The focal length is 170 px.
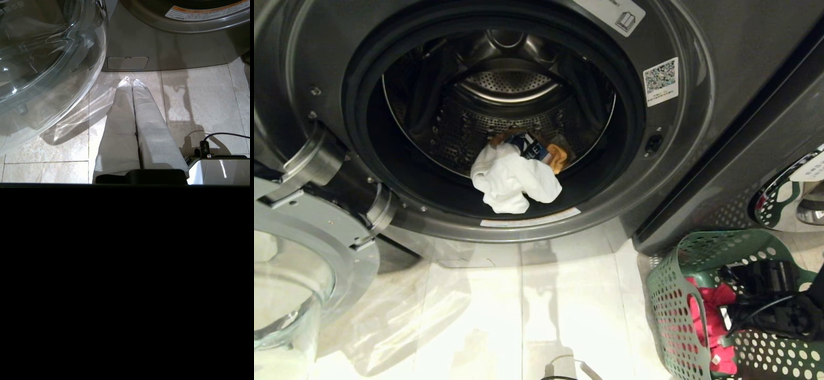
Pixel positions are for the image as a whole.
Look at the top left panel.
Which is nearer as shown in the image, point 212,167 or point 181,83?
point 212,167

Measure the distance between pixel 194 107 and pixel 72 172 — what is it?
1.906 ft

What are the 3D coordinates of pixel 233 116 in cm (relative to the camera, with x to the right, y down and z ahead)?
(47.6, 9.9, 76.9)

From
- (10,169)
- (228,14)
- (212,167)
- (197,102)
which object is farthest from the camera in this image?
(197,102)

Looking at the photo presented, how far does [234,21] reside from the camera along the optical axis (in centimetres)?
52.7

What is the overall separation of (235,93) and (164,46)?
0.447 m

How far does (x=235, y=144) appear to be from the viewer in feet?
2.413

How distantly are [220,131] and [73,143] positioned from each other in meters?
0.623

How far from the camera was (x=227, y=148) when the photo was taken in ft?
2.391

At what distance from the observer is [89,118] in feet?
2.366

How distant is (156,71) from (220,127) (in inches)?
14.46

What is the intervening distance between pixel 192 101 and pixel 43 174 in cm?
69.2

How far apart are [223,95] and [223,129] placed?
0.153 metres

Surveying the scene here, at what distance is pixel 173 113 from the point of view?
2.479 ft

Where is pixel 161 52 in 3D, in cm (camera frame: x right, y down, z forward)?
(13.1, -15.4, 63.8)

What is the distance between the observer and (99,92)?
0.757 metres

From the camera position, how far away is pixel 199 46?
0.626 metres

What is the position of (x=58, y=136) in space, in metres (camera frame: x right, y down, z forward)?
(-0.277, 0.177, 0.689)

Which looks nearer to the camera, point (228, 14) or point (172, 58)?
point (228, 14)

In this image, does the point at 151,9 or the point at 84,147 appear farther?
the point at 84,147

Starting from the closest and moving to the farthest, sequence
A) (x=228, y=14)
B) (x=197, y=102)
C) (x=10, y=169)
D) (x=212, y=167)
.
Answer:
(x=212, y=167) → (x=228, y=14) → (x=10, y=169) → (x=197, y=102)

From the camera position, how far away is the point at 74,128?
70.5cm

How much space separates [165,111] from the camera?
29.76 inches
